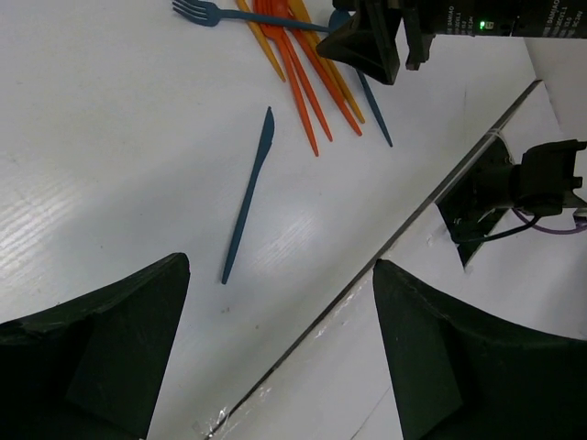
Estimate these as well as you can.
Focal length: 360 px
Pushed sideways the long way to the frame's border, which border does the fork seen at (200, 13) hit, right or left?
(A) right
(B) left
A
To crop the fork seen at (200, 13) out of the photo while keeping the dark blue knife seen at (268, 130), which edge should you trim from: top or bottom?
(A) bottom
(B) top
B
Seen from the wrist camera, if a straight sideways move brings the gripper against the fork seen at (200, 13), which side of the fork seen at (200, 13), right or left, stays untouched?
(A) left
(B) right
A
